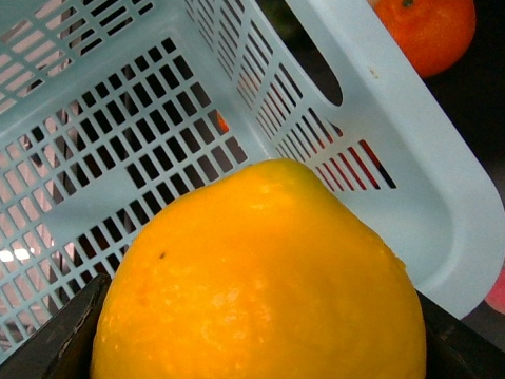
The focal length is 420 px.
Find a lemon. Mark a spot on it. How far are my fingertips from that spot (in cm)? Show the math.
Where the fingertips would meet: pixel (240, 290), depth: about 10.0 cm
Lemon: pixel (260, 318), depth: about 6.3 cm
Forward = object depth - fingertip depth = 6.3 - 10.0 = -3.7 cm
Right of the fingertips: about 0.0 cm
Down from the fingertips: about -0.4 cm
Total distance = sqrt(forward^2 + right^2 + down^2) = sqrt((-3.7)^2 + 0.0^2 + (-0.4)^2) = 3.7 cm
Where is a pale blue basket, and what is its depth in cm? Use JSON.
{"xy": [376, 96], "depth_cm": 14.8}
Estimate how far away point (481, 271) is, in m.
0.14
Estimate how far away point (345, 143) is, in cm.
19.3
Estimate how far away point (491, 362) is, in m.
0.07
